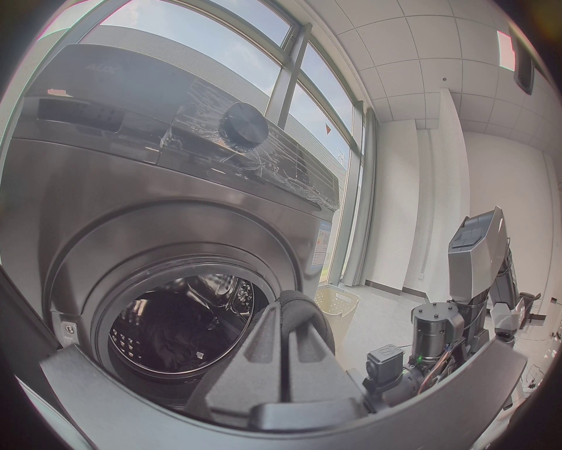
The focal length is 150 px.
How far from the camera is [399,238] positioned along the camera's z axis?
1.860 metres

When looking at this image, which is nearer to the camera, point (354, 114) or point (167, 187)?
point (167, 187)

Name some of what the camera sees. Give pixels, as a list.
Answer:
- cloth (302, 307)

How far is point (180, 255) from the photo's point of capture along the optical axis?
153mm

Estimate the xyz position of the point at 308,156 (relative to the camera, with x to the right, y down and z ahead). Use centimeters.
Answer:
(5.4, -13.4, 28.0)

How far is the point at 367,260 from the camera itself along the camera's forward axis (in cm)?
211.1

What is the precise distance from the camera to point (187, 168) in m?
0.136

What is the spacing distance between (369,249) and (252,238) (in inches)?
93.84

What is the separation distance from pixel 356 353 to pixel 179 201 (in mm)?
1139

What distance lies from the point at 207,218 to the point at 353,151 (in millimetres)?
2375

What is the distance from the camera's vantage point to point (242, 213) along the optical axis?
0.642 ft

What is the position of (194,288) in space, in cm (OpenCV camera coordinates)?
(-27.7, 20.3, 42.8)

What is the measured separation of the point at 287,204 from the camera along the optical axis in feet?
0.814

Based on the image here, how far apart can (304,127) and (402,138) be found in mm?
2012

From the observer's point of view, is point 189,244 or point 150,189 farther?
point 189,244

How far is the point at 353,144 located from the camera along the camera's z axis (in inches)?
75.54

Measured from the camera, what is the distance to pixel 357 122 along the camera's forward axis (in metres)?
1.912

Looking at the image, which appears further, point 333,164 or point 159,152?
point 333,164
